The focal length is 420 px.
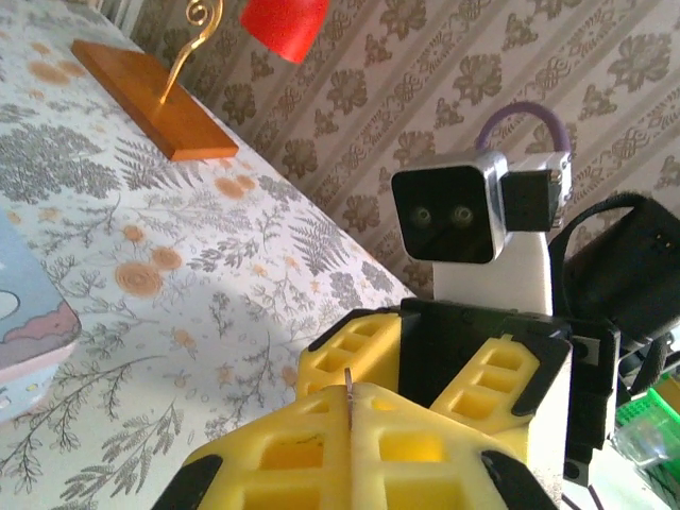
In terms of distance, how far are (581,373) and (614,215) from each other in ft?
1.585

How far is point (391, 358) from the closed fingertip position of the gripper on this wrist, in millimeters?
70

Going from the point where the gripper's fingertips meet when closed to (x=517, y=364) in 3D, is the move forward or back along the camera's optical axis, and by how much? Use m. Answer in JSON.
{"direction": "forward", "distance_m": 0.036}

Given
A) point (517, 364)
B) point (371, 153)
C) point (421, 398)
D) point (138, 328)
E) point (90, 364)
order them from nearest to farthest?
1. point (517, 364)
2. point (421, 398)
3. point (90, 364)
4. point (138, 328)
5. point (371, 153)

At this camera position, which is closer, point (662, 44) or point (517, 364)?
point (517, 364)

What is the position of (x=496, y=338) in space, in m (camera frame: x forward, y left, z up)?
(0.148, -0.055, -0.030)

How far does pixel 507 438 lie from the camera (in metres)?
0.101

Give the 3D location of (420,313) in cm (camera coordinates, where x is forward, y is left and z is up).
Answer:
(18.0, -3.3, -2.5)

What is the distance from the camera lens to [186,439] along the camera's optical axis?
294mm

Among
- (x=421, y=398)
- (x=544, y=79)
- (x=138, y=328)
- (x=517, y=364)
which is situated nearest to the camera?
(x=517, y=364)

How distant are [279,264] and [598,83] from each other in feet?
1.581

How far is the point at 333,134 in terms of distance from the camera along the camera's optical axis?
674 mm

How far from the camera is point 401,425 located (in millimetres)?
72

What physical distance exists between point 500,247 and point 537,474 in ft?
0.275

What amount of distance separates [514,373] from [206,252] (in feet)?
1.223

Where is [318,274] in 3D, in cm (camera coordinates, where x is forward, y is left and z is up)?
(53.7, 3.3, -2.5)

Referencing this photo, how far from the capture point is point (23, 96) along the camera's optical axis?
0.429m

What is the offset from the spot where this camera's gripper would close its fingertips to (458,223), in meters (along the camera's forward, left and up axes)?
(0.071, -0.044, 0.047)

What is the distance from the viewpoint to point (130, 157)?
0.466 m

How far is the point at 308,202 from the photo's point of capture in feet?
2.150

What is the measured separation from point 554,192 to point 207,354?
29.9 centimetres

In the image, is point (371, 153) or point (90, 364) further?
point (371, 153)

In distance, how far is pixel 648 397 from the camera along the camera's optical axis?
0.743 m

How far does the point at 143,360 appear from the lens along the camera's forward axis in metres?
0.314

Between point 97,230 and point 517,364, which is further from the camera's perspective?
point 97,230

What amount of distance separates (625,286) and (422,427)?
0.172m

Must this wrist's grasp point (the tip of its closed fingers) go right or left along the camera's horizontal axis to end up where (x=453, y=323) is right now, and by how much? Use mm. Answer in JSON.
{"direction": "right", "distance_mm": 44}
